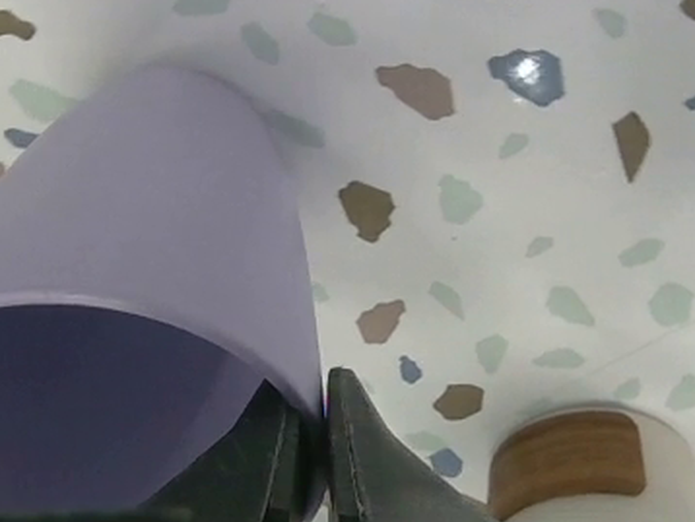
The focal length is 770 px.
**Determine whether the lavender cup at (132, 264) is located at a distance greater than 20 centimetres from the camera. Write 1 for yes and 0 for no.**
0

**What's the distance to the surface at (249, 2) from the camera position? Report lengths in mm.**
185 millimetres

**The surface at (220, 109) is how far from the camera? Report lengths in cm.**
17.8 centimetres

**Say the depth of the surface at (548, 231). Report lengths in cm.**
20.7 centimetres

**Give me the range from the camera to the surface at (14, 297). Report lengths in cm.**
10.4 centimetres

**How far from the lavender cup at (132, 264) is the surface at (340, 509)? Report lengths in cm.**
5.1 centimetres

